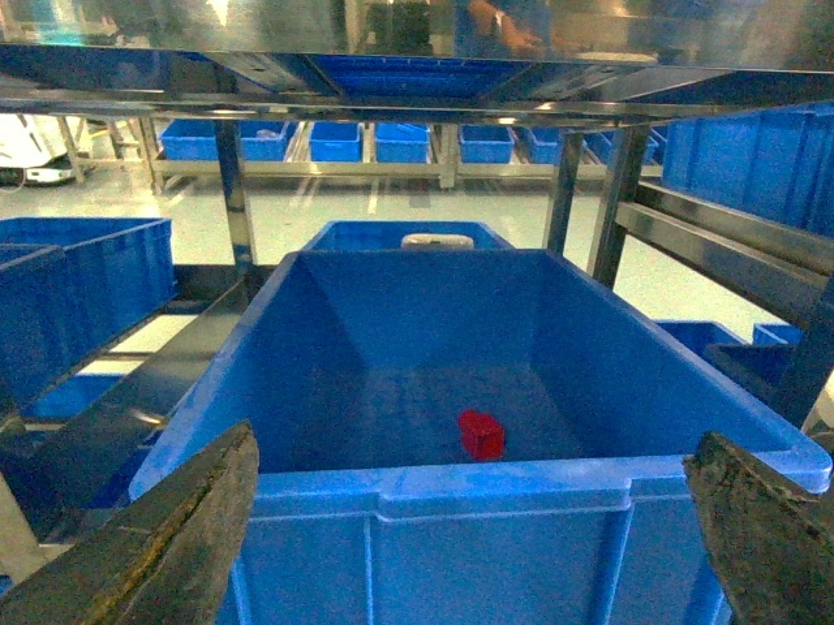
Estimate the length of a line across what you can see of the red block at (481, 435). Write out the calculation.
True size ≈ 4.6 cm
Opposite edges: (461, 435), (504, 435)
Apparent size = 504 - 461 = 43 px
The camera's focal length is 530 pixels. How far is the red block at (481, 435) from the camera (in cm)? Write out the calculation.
Depth = focal length · true size / apparent size = 530 · 4.6 / 43 = 56.7 cm
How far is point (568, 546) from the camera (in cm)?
26.7
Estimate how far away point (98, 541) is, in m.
0.068
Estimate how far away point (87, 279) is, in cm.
80.1
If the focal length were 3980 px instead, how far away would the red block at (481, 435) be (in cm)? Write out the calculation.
Depth = focal length · true size / apparent size = 3980 · 4.6 / 43 = 425.8 cm
